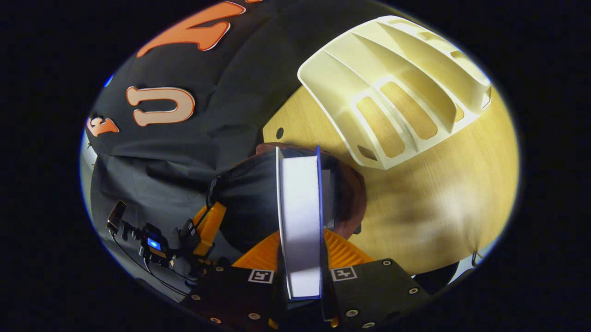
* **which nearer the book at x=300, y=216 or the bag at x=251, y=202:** book
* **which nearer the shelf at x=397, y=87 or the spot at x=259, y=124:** shelf at x=397, y=87
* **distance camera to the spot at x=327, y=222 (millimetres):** 336
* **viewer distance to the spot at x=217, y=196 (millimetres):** 226
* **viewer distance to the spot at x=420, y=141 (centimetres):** 20.5
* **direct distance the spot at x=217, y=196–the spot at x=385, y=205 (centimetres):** 32.2
